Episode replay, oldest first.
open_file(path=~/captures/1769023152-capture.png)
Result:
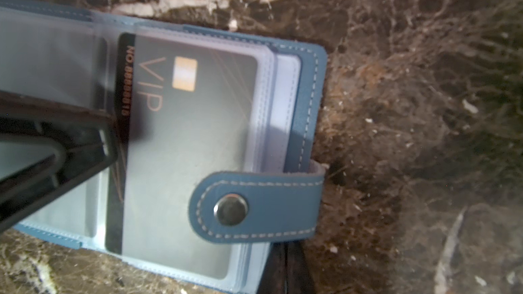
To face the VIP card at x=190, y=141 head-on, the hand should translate 0.035 m to the left and 0.042 m up.
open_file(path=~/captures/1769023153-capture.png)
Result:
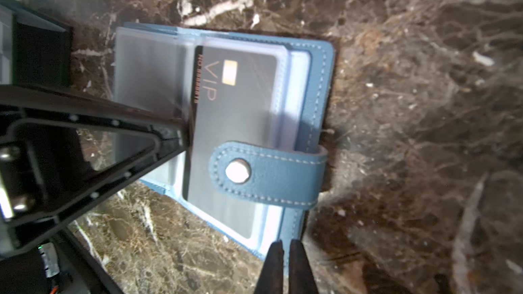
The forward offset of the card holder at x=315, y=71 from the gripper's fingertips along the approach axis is 0.032 m.
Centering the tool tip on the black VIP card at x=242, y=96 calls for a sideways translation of 0.019 m to the left.
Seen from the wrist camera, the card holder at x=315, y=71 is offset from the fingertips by 0.015 m to the right.
